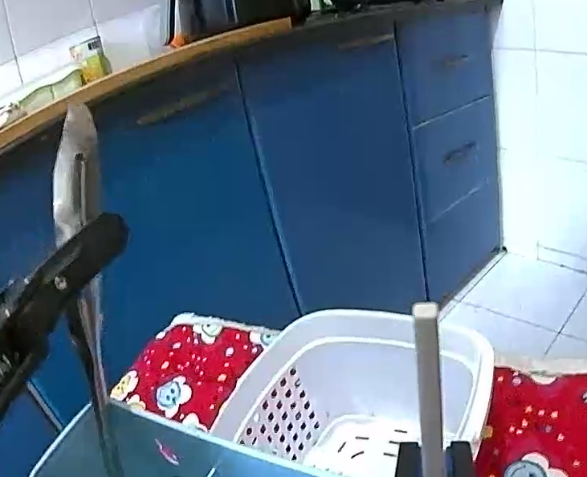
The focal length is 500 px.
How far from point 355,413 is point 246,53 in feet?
1.912

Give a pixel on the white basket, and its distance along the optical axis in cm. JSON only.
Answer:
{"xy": [364, 368], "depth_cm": 29.7}

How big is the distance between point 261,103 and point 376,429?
1.915 ft

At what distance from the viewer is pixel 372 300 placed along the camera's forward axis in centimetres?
105.9

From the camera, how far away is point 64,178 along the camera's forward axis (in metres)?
0.188

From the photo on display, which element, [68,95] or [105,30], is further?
[105,30]

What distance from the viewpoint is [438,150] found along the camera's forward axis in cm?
111.5

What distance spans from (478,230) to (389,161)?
0.476m

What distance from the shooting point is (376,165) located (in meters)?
0.981

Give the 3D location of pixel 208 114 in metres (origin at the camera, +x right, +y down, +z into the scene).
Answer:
(-0.131, -0.183, 0.709)

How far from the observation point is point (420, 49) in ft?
3.251

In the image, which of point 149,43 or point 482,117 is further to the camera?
point 482,117

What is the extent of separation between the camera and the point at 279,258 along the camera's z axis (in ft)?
2.820

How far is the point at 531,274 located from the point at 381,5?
0.878 metres

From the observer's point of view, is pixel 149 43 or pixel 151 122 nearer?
pixel 151 122

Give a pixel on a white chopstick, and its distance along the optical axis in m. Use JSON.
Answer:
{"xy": [428, 384], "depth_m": 0.085}

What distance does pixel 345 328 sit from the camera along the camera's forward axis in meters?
0.294

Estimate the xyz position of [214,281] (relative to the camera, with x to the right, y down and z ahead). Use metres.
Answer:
(-0.127, 0.064, 0.775)

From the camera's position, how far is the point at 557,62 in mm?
1067
